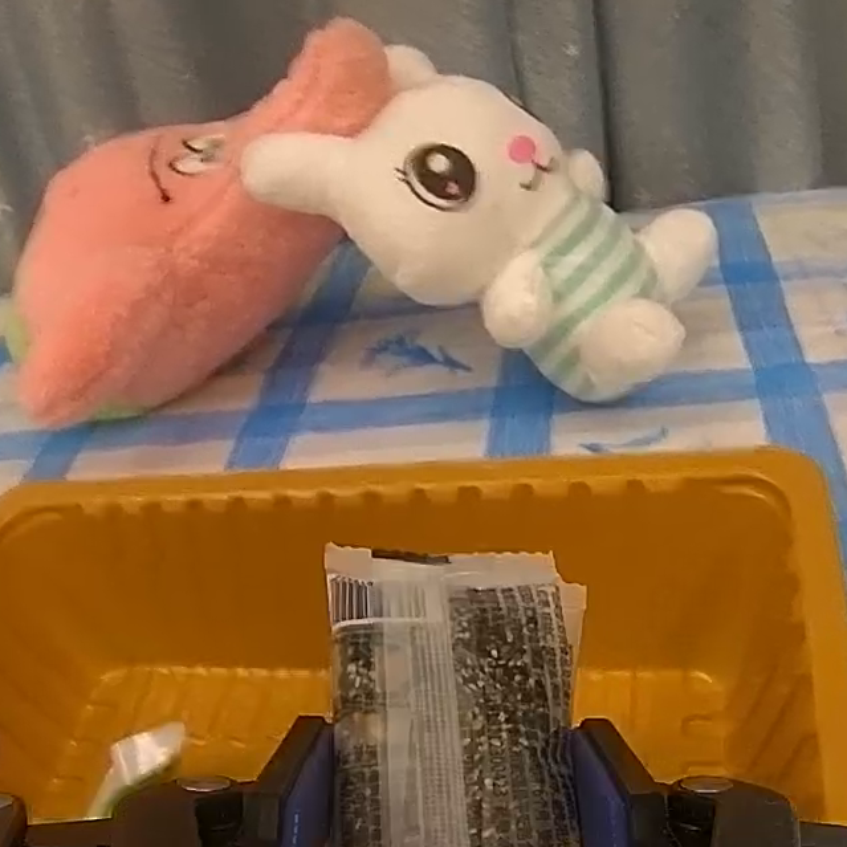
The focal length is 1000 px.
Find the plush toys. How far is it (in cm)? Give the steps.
Location: (459, 211)
Edge pixels: (356, 133), (685, 334)
Apparent size = √((685 - 356)² + (334 - 133)²) = 386 px
True size ≈ 15.4 cm
Depth = focal length × true size / apparent size = 1000 × 15.4 / 386 = 39.9 cm
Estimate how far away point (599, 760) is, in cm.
11.6
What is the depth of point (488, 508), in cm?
28.2
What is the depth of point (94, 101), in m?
0.635
